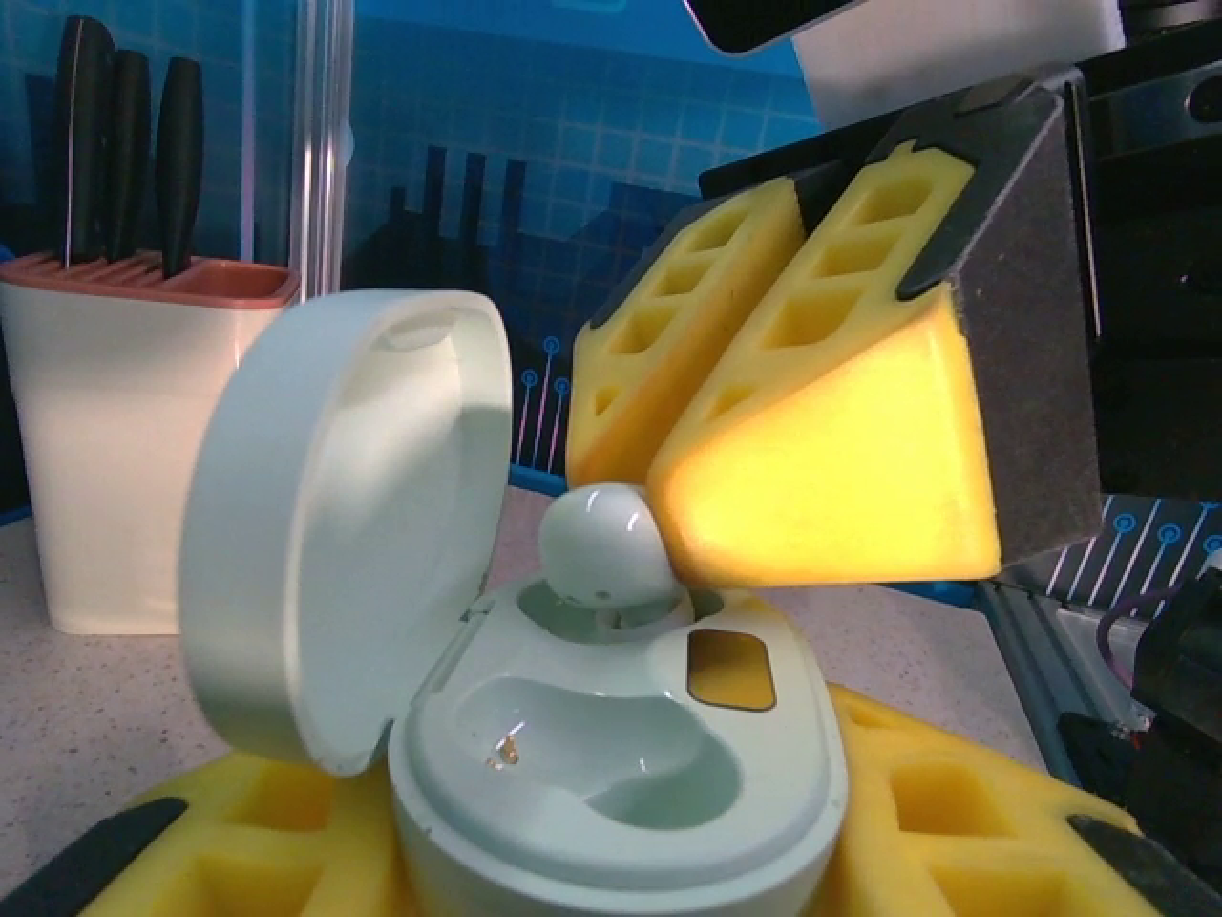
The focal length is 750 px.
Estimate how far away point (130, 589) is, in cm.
41.6
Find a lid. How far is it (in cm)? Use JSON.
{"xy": [346, 497], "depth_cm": 6.9}
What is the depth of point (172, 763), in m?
0.346
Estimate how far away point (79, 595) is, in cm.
41.1
